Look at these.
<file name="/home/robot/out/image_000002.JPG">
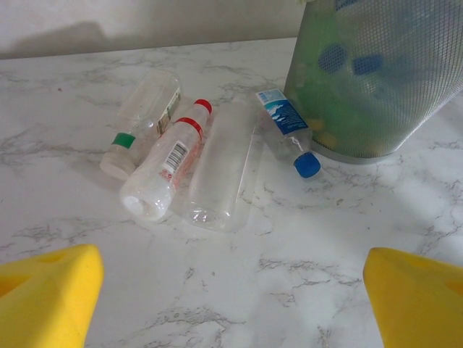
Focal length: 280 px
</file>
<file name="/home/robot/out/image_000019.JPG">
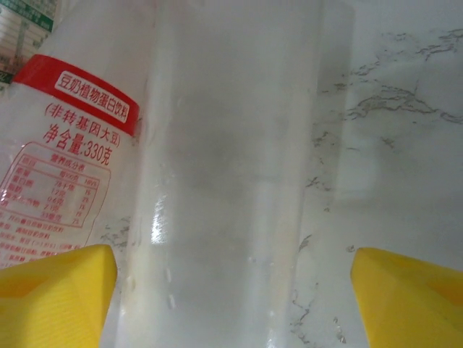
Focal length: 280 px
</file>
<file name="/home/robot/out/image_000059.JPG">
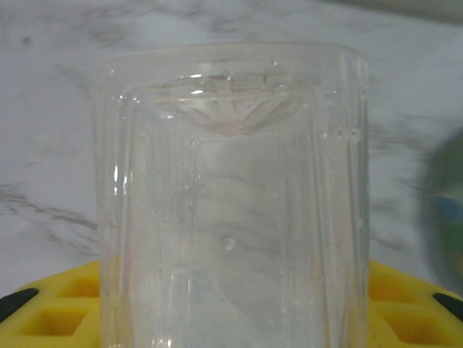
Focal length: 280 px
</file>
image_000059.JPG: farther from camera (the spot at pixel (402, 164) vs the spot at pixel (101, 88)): spot at pixel (402, 164)
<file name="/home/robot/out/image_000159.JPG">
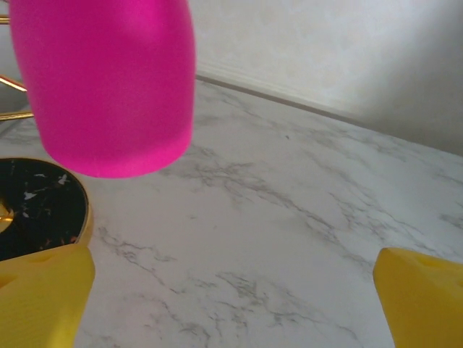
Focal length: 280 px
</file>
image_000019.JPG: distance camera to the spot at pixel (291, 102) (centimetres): 14
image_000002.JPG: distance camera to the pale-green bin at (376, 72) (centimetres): 31
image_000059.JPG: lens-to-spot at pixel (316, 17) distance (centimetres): 30
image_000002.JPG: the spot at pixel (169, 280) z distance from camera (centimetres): 31
